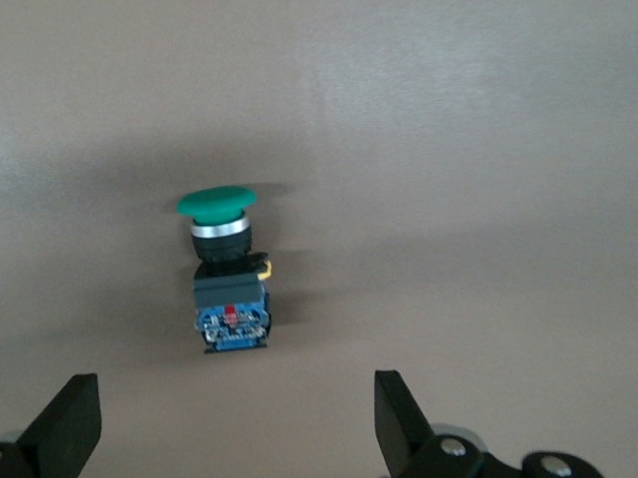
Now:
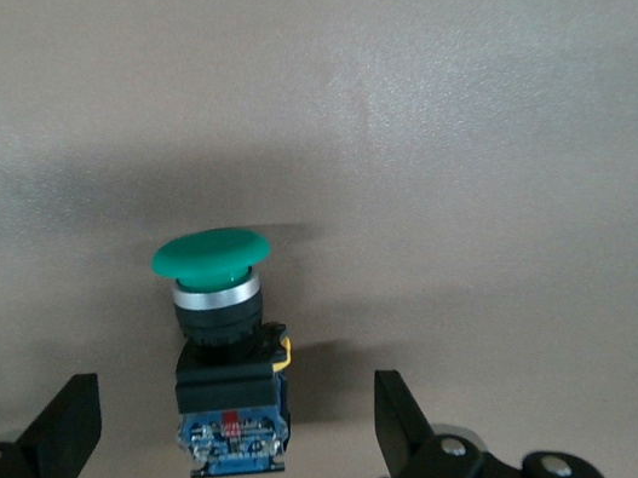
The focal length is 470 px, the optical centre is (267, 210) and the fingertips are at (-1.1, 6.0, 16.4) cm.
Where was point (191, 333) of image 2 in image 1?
[203, 253]
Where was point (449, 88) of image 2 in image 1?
[381, 88]
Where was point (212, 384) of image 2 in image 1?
[217, 289]
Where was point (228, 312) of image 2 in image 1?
[228, 239]
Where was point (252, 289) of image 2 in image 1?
[244, 225]
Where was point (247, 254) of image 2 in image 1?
[241, 200]
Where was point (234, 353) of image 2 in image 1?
[232, 267]
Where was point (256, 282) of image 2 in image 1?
[246, 220]
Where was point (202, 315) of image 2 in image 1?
[210, 241]
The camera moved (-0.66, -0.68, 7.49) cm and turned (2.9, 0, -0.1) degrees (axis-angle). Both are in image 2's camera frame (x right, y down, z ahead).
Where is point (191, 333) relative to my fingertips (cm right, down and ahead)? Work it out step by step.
In image 1: (203, 253)
Lens distortion: small
Without the rotation = (203, 253) rotated by (-2.9, 0, 0.1) degrees = (203, 277)
Parallax in y = 277 - 333 = -56 px
Pixels from centre = 277 - 210 = 67 px
Depth = (focal length * move down - pixels from centre * move ahead) / parallax = (470 * (-0.68) - 67 * 7.49) / (-56) = (-319.6 - 501.83) / (-56) = -821.43 / (-56) = 14.7 cm
Right of the camera = (x - centre x) * depth / focal length = (191 - 267) * 14.7 / 470 = -2.4 cm
Down from the camera = (y - centre y) * depth / focal length = (333 - 210) * 14.7 / 470 = 3.8 cm
From the fingertips = (right, down, depth) - fingertips = (-2.4, 3.8, 14.7) - (-1.1, 6.0, 16.4) = (-1.3, -2.2, -1.7) cm
Between the fingers? no
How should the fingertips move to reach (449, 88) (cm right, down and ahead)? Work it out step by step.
In image 1: (381, 88)
Lens distortion: small
Without the rotation = (381, 88) rotated by (-2.9, 0, 0.1) degrees = (380, 113)
Parallax in x = 380 - 449 = -69 px
Pixels from centre = 380 - 267 = 113 px
Depth = (focal length * move right - pixels from centre * move ahead) / parallax = (470 * (-0.66) - 113 * 7.49) / (-69) = (-310.2 - 846.37) / (-69) = -1156.57 / (-69) = 16.8 cm
Right of the camera = (x - centre x) * depth / focal length = (449 - 267) * 16.8 / 470 = 6.5 cm
Down from the camera = (y - centre y) * depth / focal length = (88 - 210) * 16.8 / 470 = -4.4 cm
From the fingertips = (right, down, depth) - fingertips = (6.5, -4.4, 16.8) - (-1.1, 6.0, 16.4) = (7.6, -10.4, 0.4) cm
Between the fingers? no
